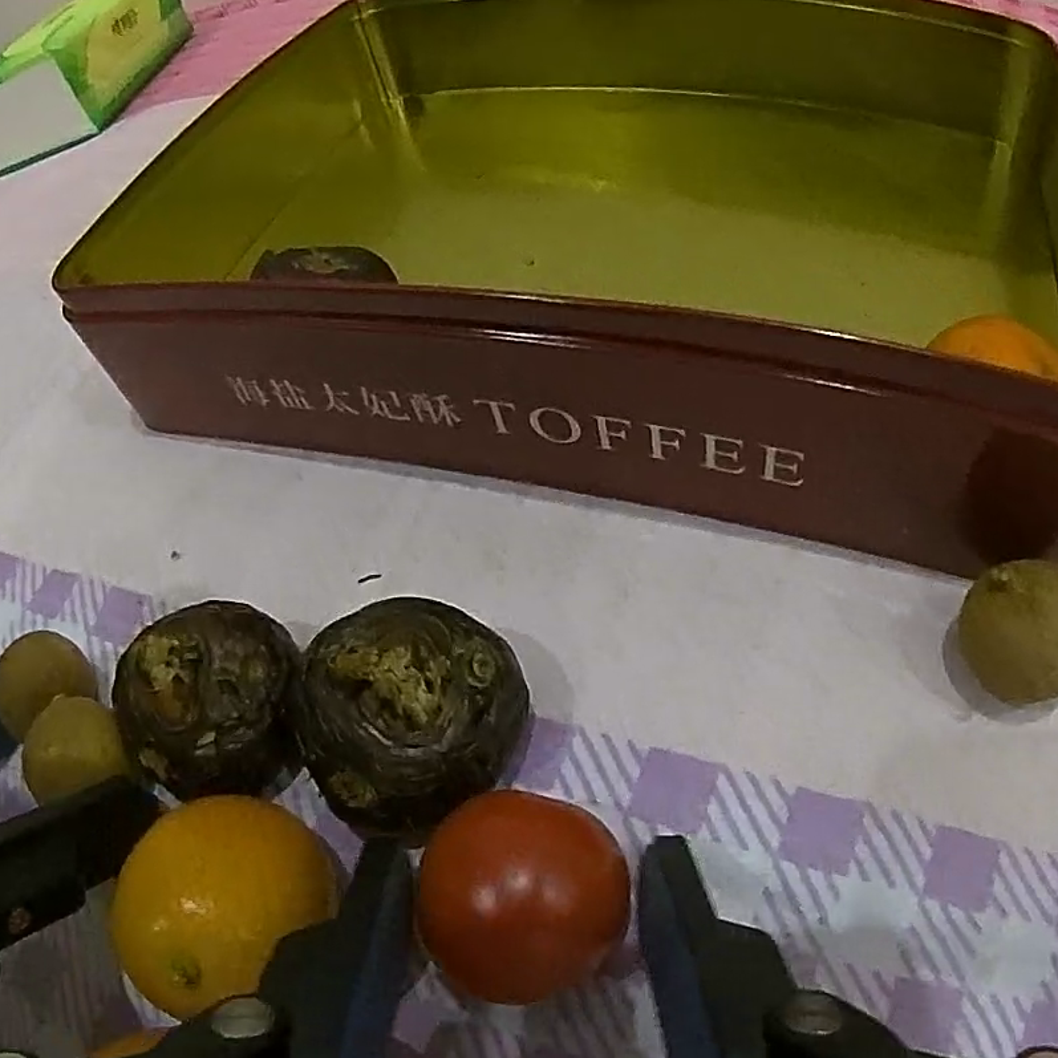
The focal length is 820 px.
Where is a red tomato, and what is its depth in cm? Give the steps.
Location: (525, 896)
Opposite edges: (419, 894), (631, 902)
Apparent size = √((631 − 419)² + (902 − 894)²) = 212 px
Physical size ≈ 3.0 cm
Depth = focal length × physical size / apparent size = 820 × 3.0 / 212 = 11.6 cm
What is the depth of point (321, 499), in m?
0.176
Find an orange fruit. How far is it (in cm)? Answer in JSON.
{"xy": [1006, 345], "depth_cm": 11.9}
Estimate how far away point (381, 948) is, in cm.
9.8
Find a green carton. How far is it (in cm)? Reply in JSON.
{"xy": [71, 71], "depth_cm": 29.3}
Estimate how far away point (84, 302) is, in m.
0.156
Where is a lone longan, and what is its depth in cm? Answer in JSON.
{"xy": [1029, 631], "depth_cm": 11.3}
